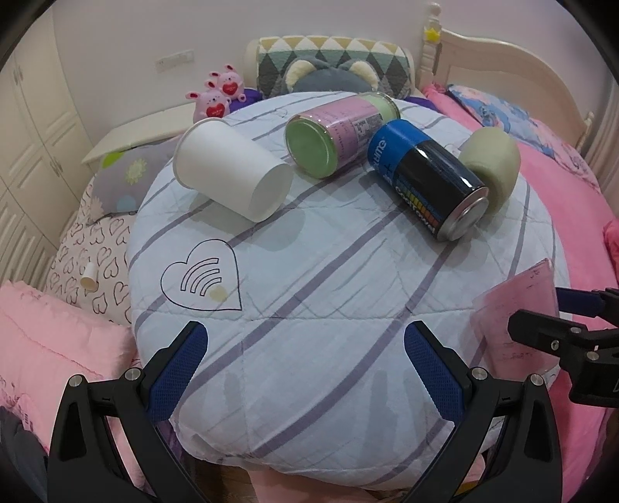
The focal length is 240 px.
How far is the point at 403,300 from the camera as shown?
15.2 centimetres

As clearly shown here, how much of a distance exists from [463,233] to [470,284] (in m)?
0.046

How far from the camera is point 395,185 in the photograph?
196 mm

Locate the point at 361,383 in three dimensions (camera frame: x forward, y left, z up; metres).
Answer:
(0.122, -0.033, -0.075)

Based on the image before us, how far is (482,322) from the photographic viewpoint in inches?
5.34

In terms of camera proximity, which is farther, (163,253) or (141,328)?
(163,253)

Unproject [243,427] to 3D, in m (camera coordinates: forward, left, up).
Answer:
(0.109, 0.035, -0.100)

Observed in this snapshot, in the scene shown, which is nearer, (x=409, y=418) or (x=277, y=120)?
(x=409, y=418)

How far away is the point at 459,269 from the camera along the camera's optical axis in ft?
0.545

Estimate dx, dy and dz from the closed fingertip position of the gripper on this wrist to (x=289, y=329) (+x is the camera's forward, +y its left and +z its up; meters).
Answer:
(0.012, 0.009, -0.012)

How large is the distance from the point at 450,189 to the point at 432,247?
5.3cm

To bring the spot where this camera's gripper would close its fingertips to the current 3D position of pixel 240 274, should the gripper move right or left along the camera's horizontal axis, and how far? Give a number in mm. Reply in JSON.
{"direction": "left", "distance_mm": 45}

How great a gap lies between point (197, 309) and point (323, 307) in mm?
85

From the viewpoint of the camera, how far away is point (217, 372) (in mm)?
126

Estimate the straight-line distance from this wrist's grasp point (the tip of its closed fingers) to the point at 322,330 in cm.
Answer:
2.0

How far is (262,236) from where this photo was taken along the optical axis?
0.184 m

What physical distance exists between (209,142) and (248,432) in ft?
0.667

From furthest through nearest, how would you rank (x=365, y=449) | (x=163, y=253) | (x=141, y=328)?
(x=163, y=253), (x=141, y=328), (x=365, y=449)

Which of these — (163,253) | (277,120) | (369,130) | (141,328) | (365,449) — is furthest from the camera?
(277,120)

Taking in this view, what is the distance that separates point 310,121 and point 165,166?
20.4 cm

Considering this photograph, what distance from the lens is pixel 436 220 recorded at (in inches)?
6.35

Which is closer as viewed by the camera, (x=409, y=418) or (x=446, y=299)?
(x=409, y=418)

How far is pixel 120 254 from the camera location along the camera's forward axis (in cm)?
69.6

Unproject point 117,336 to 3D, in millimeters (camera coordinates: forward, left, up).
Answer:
(367, 394, -174)

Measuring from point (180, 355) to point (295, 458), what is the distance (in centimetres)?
8.9

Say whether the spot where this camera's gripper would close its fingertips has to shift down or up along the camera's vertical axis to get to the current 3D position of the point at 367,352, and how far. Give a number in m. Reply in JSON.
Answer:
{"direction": "down", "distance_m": 0.025}

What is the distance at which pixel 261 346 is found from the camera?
0.136 meters
